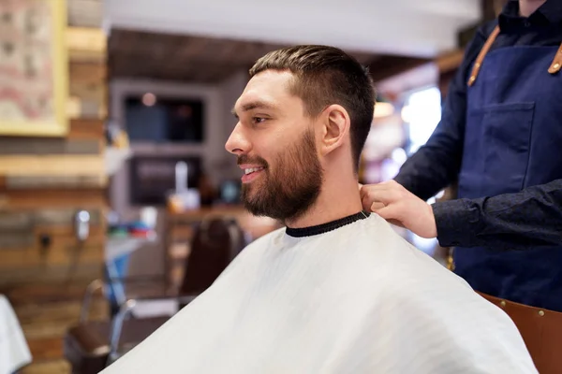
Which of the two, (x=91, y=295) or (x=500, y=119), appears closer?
(x=500, y=119)

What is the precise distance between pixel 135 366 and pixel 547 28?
115 cm

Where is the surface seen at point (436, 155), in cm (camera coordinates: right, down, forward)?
(40, -8, 135)

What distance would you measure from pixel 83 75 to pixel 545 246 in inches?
114

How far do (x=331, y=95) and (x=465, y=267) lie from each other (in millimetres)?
529

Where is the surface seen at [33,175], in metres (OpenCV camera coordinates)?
(-1.50, -0.07, 3.14)

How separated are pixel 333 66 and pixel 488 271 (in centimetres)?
58

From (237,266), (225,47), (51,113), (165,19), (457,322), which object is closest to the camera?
(457,322)

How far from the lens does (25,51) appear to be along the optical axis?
3035 mm

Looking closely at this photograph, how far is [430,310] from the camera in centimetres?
82

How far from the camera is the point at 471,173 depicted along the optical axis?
1.24 metres

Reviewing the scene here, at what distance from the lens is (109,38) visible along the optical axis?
5926 mm

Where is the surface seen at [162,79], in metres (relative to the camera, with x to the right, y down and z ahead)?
(-1.88, -1.71, 8.23)

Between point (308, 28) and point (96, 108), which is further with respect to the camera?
point (308, 28)

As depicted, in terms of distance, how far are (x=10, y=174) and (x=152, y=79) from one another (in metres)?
5.41

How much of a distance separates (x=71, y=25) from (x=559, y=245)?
3.02 meters

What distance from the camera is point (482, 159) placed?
120cm

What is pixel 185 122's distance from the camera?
858 cm

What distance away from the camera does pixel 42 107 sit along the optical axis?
10.1 ft

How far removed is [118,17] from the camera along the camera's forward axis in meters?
3.75

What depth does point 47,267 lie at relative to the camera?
10.4 ft

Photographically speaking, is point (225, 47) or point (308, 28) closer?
point (308, 28)

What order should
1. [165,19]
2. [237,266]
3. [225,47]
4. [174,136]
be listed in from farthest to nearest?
1. [174,136]
2. [225,47]
3. [165,19]
4. [237,266]
